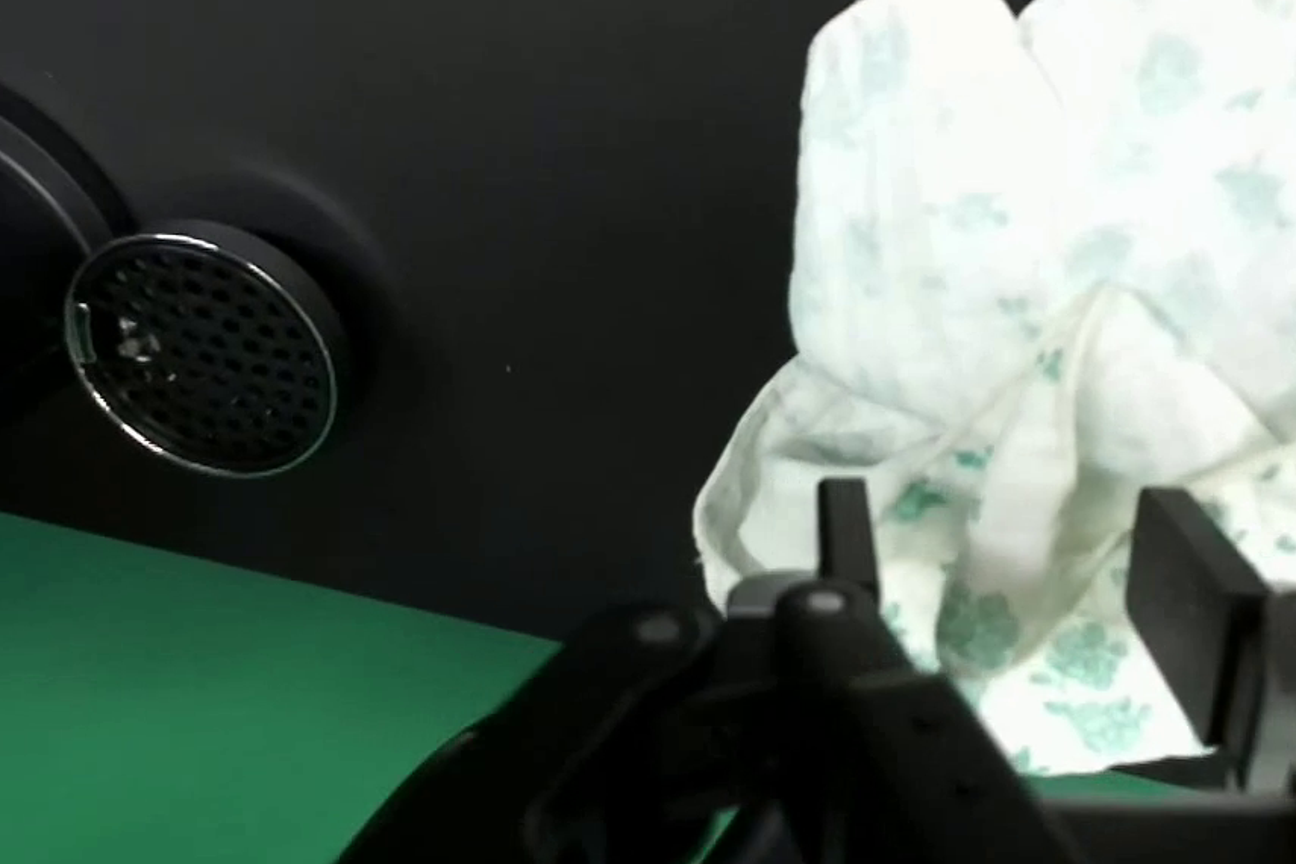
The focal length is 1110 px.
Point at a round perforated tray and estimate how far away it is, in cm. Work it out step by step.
Location: (206, 350)
Opposite edges: (66, 300), (339, 391)
Apparent size = √((339 - 66)² + (391 - 300)²) = 288 px
Actual size ≈ 8.9 cm
Distance = focal length · actual size / apparent size = 1110 · 8.9 / 288 = 34.3 cm
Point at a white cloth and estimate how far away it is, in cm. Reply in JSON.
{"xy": [1239, 228], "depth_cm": 17.7}
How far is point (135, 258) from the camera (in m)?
0.35
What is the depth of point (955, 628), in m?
0.19
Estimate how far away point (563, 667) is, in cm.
11.2
